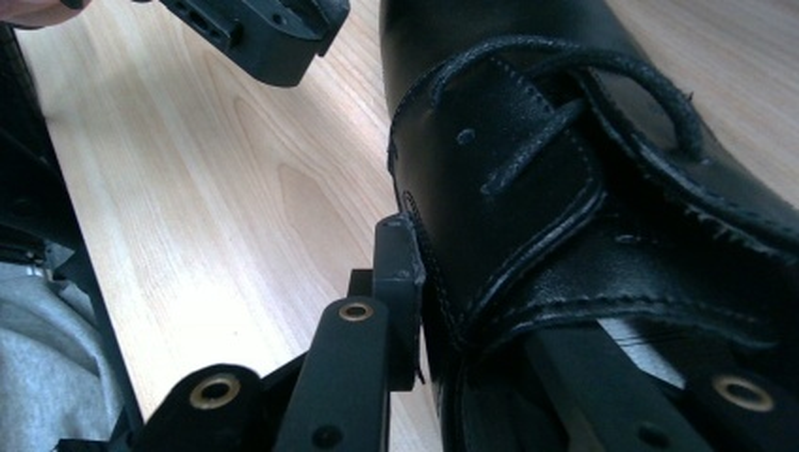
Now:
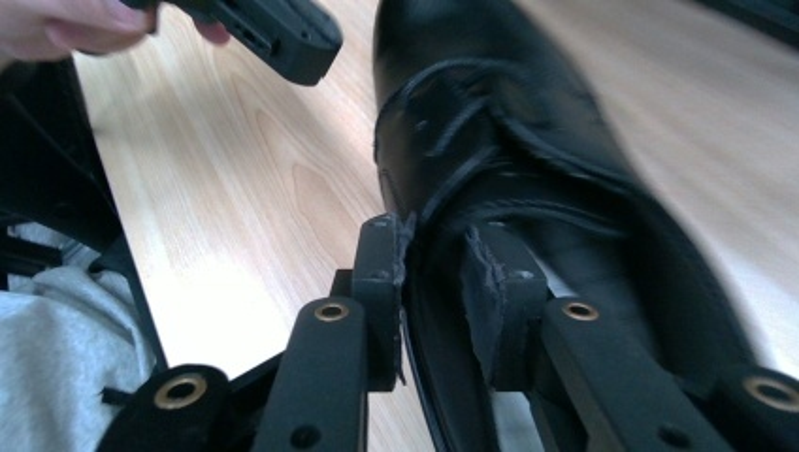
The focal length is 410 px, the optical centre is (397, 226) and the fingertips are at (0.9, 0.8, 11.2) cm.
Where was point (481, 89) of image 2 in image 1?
[560, 87]
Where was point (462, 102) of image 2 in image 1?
[533, 107]
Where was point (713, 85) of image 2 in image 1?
out of view
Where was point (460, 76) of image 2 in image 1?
[525, 63]
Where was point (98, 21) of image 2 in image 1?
out of view
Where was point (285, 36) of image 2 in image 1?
[250, 19]
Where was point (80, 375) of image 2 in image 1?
[34, 421]
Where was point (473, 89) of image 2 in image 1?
[548, 86]
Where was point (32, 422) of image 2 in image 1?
out of view
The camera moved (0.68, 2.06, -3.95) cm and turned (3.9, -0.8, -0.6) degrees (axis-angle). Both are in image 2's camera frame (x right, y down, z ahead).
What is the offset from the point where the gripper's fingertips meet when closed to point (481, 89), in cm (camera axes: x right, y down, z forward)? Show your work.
In image 1: (560, 87)
Lens distortion: small
With the camera's turn undone = (560, 87) rotated by (-3.9, 0.8, 0.6) degrees = (565, 118)
Shift in x = 565 - 481 = 84 px
Pixels from centre = 565 - 397 = 168 px
Depth = (focal length * move right - pixels from centre * move ahead) / shift = (410 * 0.68 - 168 * (-3.95)) / 84 = (278.8 - (-663.6)) / 84 = 942.4 / 84 = 11.2 cm
Right of the camera = (x - centre x) * depth / focal length = (481 - 397) * 11.2 / 410 = 2.3 cm
Down from the camera = (y - centre y) * depth / focal length = (89 - 226) * 11.2 / 410 = -3.7 cm
From the fingertips = (right, down, depth) - fingertips = (2.3, -3.7, 11.2) - (0.9, 0.8, 11.2) = (1.4, -4.5, 0.0) cm
Would closing now pinch that exact spot? no
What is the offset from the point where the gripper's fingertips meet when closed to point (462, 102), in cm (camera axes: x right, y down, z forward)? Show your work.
In image 1: (533, 107)
Lens distortion: small
With the camera's turn undone = (533, 107) rotated by (-3.9, 0.8, 0.6) degrees = (538, 138)
Shift in x = 538 - 462 = 76 px
Pixels from centre = 538 - 397 = 141 px
Depth = (focal length * move right - pixels from centre * move ahead) / shift = (410 * 0.68 - 141 * (-3.95)) / 76 = (278.8 - (-556.95)) / 76 = 835.75 / 76 = 11.0 cm
Right of the camera = (x - centre x) * depth / focal length = (462 - 397) * 11.0 / 410 = 1.7 cm
Down from the camera = (y - centre y) * depth / focal length = (102 - 226) * 11.0 / 410 = -3.3 cm
From the fingertips = (right, down, depth) - fingertips = (1.7, -3.3, 11.0) - (0.9, 0.8, 11.2) = (0.8, -4.1, -0.2) cm
Would closing now pinch that exact spot? no
